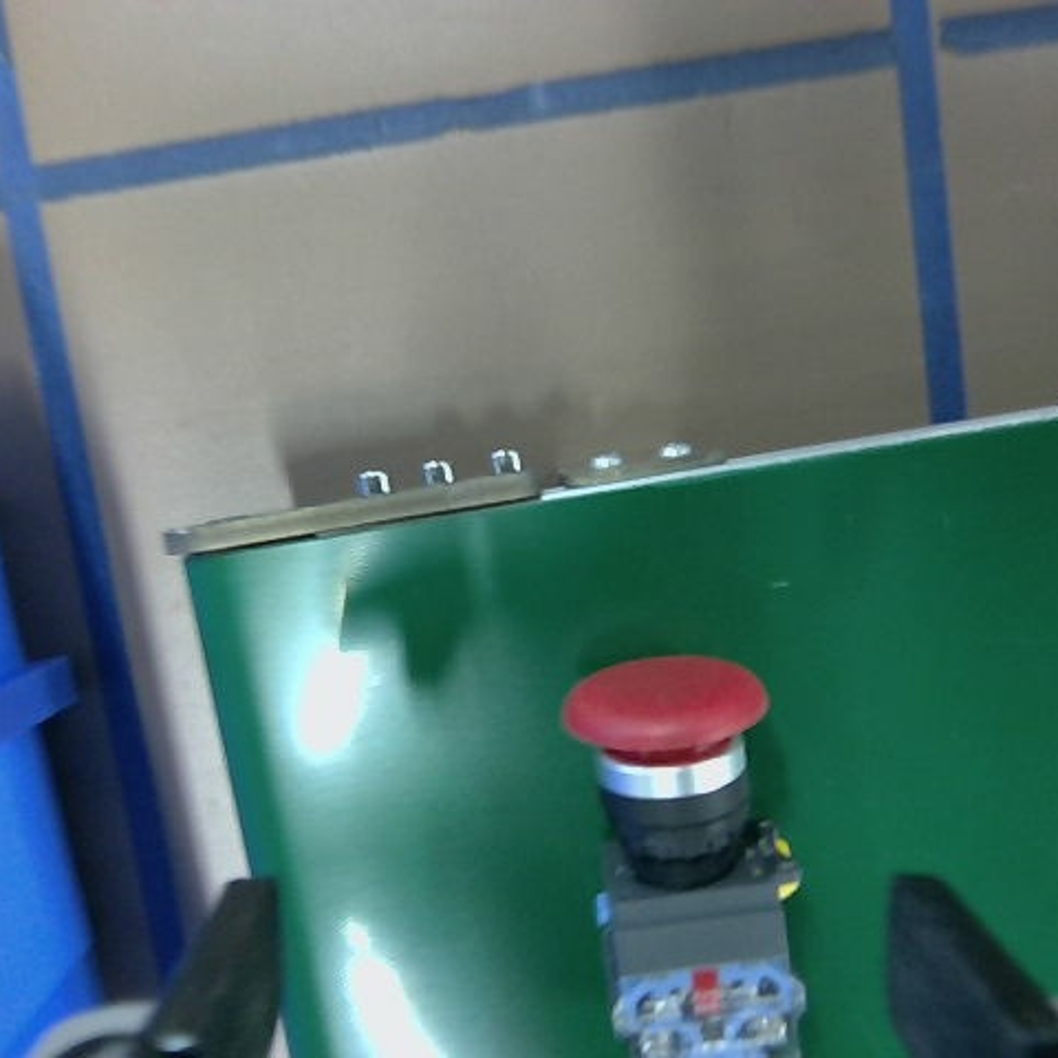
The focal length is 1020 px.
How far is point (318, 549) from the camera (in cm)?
21.6
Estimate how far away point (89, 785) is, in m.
0.30
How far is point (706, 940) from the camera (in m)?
0.21
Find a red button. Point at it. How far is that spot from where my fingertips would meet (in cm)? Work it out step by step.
Where the fingertips would meet: pixel (594, 899), depth ≈ 16.0 cm
Red button: pixel (653, 710), depth ≈ 21.1 cm
Forward = object depth − fingertip depth = 21.1 − 16.0 = 5.1 cm
Right of the fingertips ≈ 1.6 cm
Down from the fingertips ≈ -2.1 cm
Straight-line distance = √(forward² + right² + down²) = √(5.1² + 1.6² + (-2.1)²) = 5.7 cm
